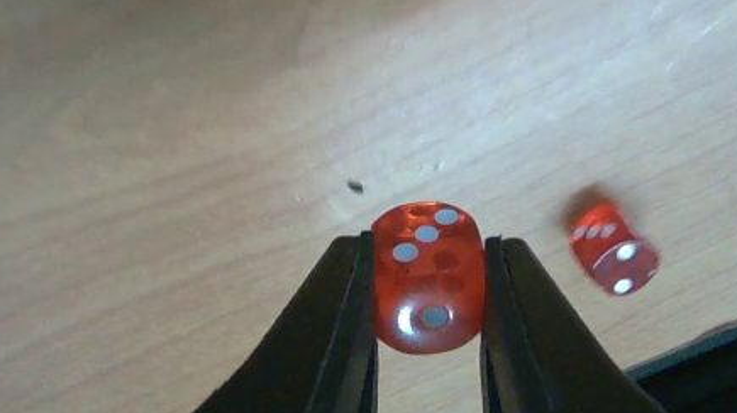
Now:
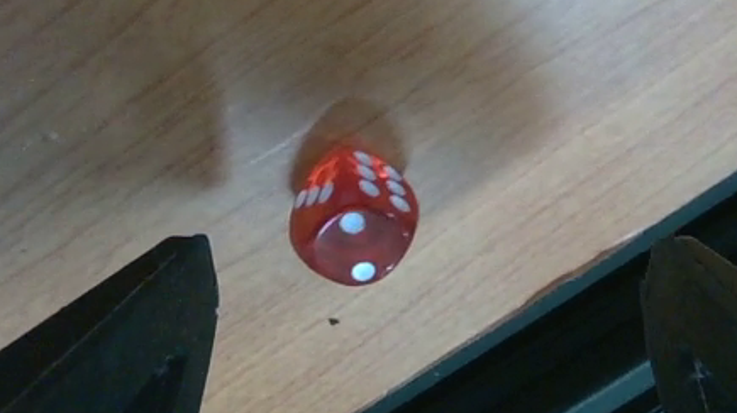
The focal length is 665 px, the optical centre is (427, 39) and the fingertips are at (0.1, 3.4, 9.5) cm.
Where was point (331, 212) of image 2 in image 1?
[615, 242]
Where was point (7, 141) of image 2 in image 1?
[413, 164]
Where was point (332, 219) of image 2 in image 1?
[615, 246]
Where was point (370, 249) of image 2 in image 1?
[633, 272]
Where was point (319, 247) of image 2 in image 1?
[597, 265]
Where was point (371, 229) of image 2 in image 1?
[637, 258]
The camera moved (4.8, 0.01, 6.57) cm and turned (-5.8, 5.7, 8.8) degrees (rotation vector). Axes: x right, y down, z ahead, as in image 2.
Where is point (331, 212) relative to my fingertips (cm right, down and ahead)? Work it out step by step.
Same point in image 1: (615, 242)
Lens distortion: small
Corrected for the turn = (615, 242) rotated by (5.8, -5.7, -8.8) degrees = (564, 142)
Shift in x = 564 − 331 = 233 px
Pixels from centre = 564 − 427 = 137 px
Depth = (focal length × move right − pixels from centre × move ahead) / shift = (665 × 4.8 − 137 × 6.57) / 233 = (3192 − 900.09) / 233 = 2291.91 / 233 = 9.8 cm
Right of the camera = (x − centre x) × depth / focal length = (331 − 427) × 9.8 / 665 = -1.4 cm
Down from the camera = (y − centre y) × depth / focal length = (212 − 39) × 9.8 / 665 = 2.5 cm
Offset = (right, down, depth) − fingertips = (-1.4, 2.5, 9.8) − (0.1, 3.4, 9.5) = (-1.5, -0.9, 0.3) cm
Would closing now pinch that exact spot? maybe
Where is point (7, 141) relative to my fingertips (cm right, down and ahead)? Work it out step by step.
Same point in image 1: (413, 164)
Lens distortion: small
Corrected for the turn = (413, 164) rotated by (5.8, -5.7, -8.8) degrees = (361, 102)
Shift in x = 361 − 7 = 354 px
Pixels from centre = 361 − 427 = -66 px
Depth = (focal length × move right − pixels from centre × move ahead) / shift = (665 × 4.8 − (-66) × 6.57) / 354 = (3192 − (-433.62)) / 354 = 3625.62 / 354 = 10.2 cm
Right of the camera = (x − centre x) × depth / focal length = (7 − 427) × 10.2 / 665 = -6.4 cm
Down from the camera = (y − centre y) × depth / focal length = (141 − 39) × 10.2 / 665 = 1.6 cm
Offset = (right, down, depth) − fingertips = (-6.4, 1.6, 10.2) − (0.1, 3.4, 9.5) = (-6.5, -1.8, 0.7) cm
Would closing now pinch that exact spot? no
